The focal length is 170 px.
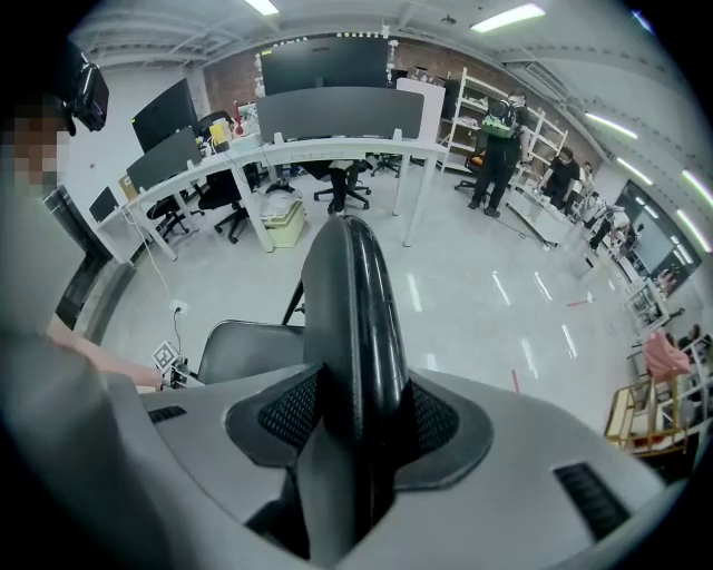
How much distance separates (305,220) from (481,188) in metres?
2.23

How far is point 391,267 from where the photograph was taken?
3.955 feet

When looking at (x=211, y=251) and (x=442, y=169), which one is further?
(x=442, y=169)

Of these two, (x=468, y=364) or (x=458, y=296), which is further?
(x=458, y=296)

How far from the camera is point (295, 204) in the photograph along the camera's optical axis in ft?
4.02

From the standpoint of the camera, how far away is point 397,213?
1613 mm

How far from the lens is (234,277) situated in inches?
43.82

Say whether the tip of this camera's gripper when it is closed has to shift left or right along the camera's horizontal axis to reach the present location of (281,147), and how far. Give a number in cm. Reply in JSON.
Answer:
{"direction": "left", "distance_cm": 39.2}

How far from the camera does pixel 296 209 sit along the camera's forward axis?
1259mm

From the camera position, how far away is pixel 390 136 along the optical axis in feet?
2.25

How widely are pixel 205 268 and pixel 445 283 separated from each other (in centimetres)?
196.6

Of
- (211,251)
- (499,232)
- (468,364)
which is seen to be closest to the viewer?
(468,364)

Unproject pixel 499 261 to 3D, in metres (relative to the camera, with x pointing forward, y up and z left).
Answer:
(1.317, 0.202, -1.313)

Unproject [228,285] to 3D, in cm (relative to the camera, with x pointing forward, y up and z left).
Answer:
(107.1, -2.3, 98.0)

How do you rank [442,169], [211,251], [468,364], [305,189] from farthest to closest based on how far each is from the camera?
1. [442,169]
2. [305,189]
3. [211,251]
4. [468,364]

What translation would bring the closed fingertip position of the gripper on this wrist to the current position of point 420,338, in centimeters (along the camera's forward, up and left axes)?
(79.5, -27.0, -35.0)

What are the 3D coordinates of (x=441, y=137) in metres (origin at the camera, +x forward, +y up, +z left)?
(2.614, 2.979, -1.669)

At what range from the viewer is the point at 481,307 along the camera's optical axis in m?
1.02

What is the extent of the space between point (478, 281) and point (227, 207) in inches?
114.25

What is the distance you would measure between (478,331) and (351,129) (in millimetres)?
1354

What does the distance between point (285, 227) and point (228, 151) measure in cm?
61.7

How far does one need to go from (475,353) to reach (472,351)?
0.02 metres

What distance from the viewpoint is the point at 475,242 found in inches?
57.14

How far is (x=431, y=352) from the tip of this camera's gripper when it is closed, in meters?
0.92

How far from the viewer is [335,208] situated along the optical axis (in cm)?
133.2

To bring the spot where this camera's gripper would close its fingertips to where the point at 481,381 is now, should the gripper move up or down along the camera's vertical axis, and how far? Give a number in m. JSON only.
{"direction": "down", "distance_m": 0.510}
